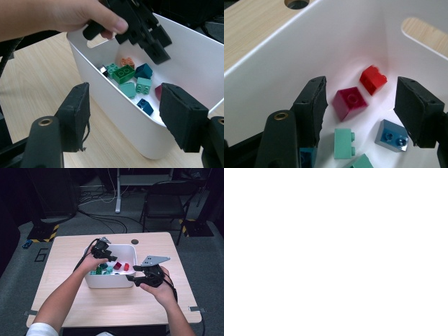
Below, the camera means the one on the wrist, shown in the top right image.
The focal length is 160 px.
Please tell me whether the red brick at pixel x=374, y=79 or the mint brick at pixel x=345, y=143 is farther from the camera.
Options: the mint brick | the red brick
the red brick

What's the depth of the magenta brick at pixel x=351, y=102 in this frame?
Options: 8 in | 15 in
8 in

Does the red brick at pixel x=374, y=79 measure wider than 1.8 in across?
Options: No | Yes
No

